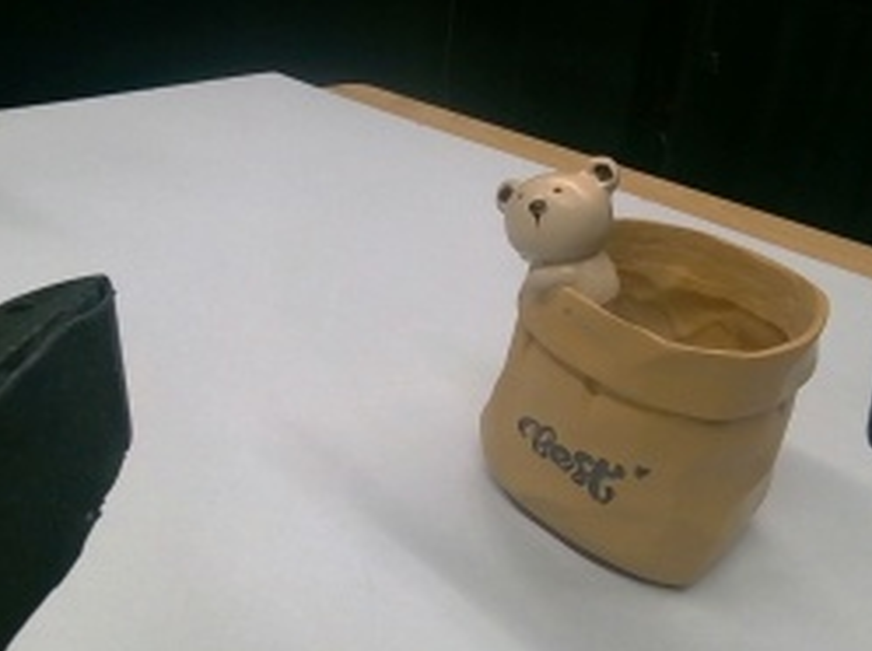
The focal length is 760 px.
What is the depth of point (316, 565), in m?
0.204
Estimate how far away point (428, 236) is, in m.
0.403
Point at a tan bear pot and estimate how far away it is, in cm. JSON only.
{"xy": [642, 404], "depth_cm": 18.2}
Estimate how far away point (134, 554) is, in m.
0.202
